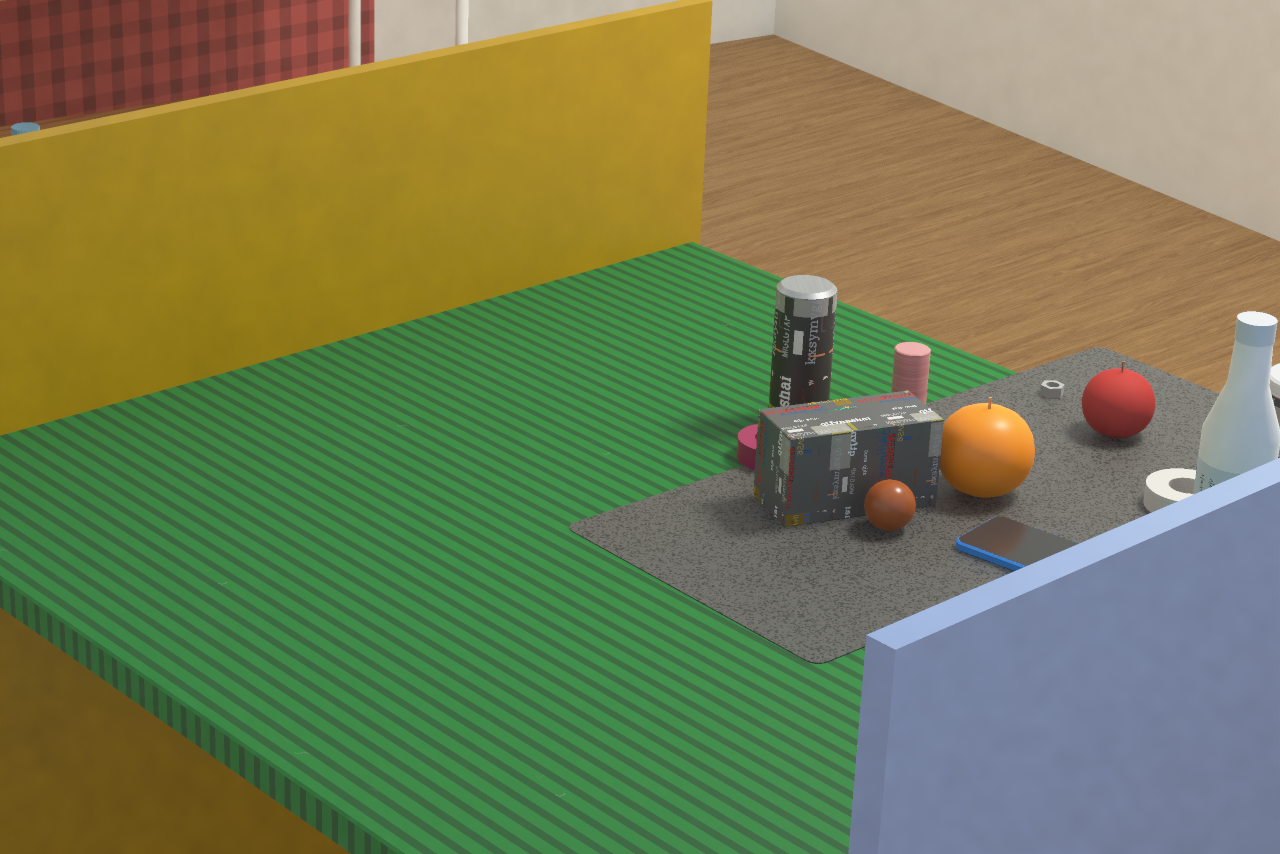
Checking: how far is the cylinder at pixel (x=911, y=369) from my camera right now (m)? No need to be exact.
About 2.4 meters from the camera.

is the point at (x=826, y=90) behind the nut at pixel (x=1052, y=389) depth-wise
Yes

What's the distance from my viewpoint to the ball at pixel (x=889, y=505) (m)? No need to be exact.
It's 2.2 meters away.

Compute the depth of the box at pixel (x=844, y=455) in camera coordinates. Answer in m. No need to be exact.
2.2 meters.

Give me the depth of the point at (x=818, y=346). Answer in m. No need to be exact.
Its depth is about 2.4 meters.

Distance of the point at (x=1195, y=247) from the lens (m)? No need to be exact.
5.1 meters or so.

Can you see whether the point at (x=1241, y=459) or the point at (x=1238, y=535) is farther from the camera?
The point at (x=1241, y=459).

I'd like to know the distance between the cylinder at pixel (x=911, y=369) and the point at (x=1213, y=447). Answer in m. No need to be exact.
Close to 0.4 meters.

